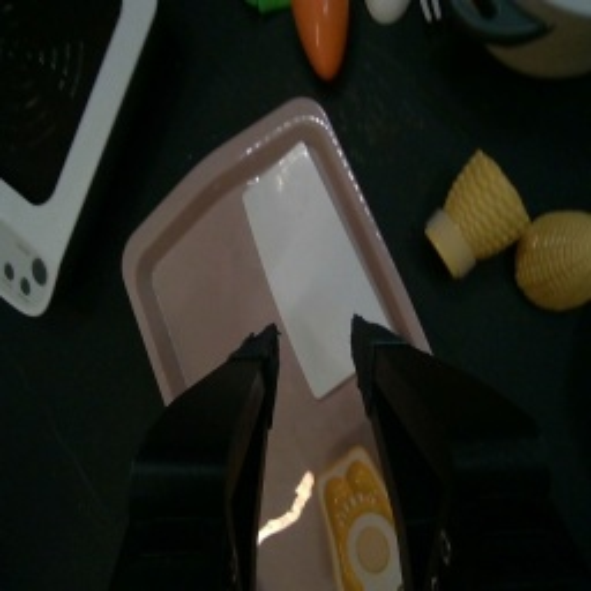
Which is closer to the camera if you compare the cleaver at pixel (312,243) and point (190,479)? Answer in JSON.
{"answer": "point (190,479)"}
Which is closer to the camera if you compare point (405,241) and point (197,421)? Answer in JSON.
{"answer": "point (197,421)"}
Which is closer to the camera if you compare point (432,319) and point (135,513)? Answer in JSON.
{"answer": "point (135,513)"}
